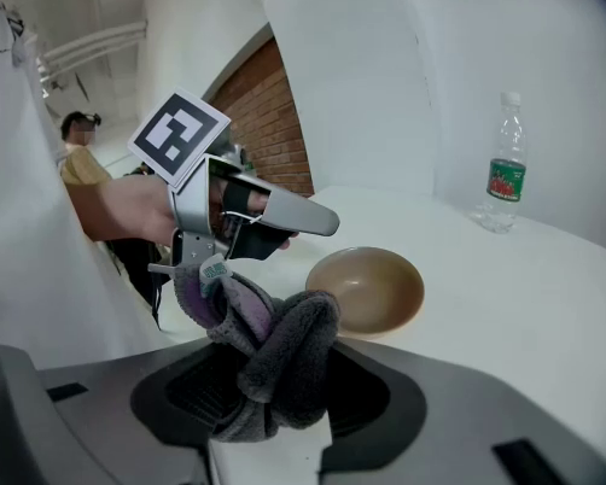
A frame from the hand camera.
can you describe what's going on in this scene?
a gripper in the foreground is holding a bunched grey and purplish cloth, and a hand wearing a metal device with a black and white marker is right by it. a brown bowl and a clear plastic bottle sit on a white table. another person is in the background on the left, near a brick section of wall.
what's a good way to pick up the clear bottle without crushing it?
grip it gently around the middle and keep it upright as you lift.
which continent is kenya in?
kenya is in africa.
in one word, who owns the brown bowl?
unknown
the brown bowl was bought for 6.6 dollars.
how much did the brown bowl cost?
6.6 dollars
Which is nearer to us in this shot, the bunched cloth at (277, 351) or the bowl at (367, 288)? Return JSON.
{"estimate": "bunched cloth"}
